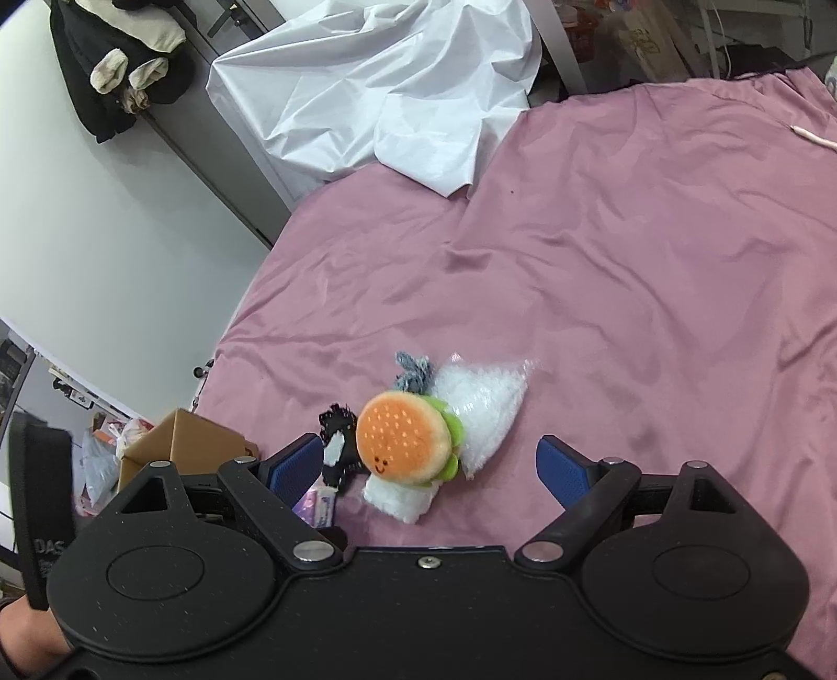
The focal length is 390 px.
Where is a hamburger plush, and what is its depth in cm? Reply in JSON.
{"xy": [403, 437], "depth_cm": 19.8}
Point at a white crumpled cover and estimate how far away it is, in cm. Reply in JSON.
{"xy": [377, 89], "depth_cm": 62.0}
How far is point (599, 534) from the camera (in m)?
0.062
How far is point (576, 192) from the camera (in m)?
0.307
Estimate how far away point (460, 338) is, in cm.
29.4
